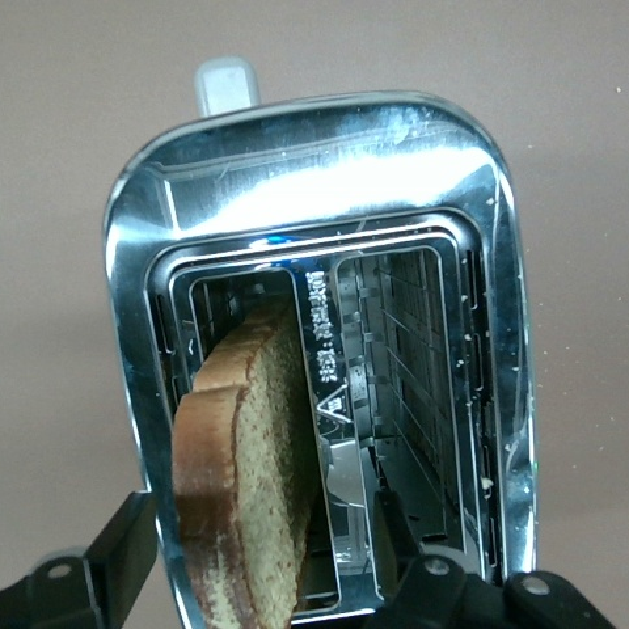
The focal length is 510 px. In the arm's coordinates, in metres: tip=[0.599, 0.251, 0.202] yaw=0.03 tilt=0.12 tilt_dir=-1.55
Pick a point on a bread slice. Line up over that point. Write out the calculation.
Bread slice: pixel (247, 484)
Where the gripper would land: (264, 510)
Gap right in the picture ≈ -0.005 m
Gap up in the picture ≈ 0.012 m
Picture right, in the arm's axes = (cos(yaw), sin(yaw)) = (cos(0.03), sin(0.03)) = (1.000, 0.030)
Picture up, in the arm's axes = (-sin(yaw), cos(yaw)) = (-0.030, 1.000)
Move = gap right × picture right + gap up × picture up = -0.005 × (1.000, 0.030) + 0.012 × (-0.030, 1.000) = (-0.005, 0.012) m
Target = tip + move = (0.599, 0.251) + (-0.005, 0.012) = (0.594, 0.263) m
Length of the move = √((-0.005)² + 0.012²) = 0.013 m
Lined up already (within 0.02 m)? 0.013 < 0.02, so yes
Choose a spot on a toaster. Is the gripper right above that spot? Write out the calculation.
Toaster: pixel (361, 206)
Where the gripper would land: (264, 510)
Gap right in the picture ≈ 0.035 m
Gap up in the picture ≈ 0.096 m
Picture right, in the arm's axes = (cos(yaw), sin(yaw)) = (cos(0.03), sin(0.03)) = (1.000, 0.030)
Picture up, in the arm's axes = (-sin(yaw), cos(yaw)) = (-0.030, 1.000)
Move = gap right × picture right + gap up × picture up = 0.035 × (1.000, 0.030) + 0.096 × (-0.030, 1.000) = (0.032, 0.097) m
Target = tip + move = (0.599, 0.251) + (0.032, 0.097) = (0.631, 0.348) m
Length of the move = √(0.032² + 0.097²) = 0.102 m
Lined up (within 0.02 m)? 0.102 ≥ 0.02, so no
